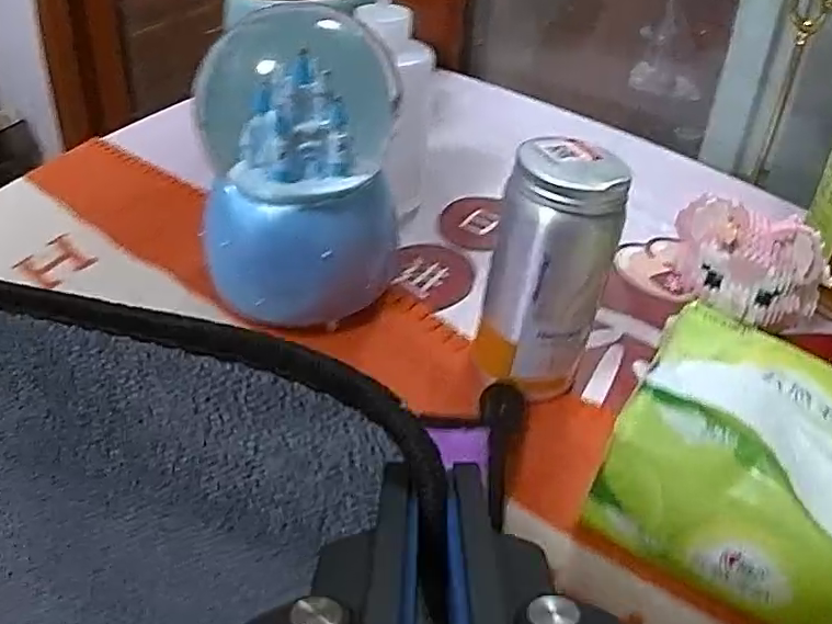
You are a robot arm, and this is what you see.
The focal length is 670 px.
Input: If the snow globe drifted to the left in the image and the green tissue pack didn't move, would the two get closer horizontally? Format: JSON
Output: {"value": "no"}
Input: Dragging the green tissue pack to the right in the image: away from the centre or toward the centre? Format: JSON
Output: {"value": "away from the centre"}
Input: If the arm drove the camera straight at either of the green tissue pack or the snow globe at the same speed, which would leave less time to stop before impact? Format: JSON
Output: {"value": "the green tissue pack"}
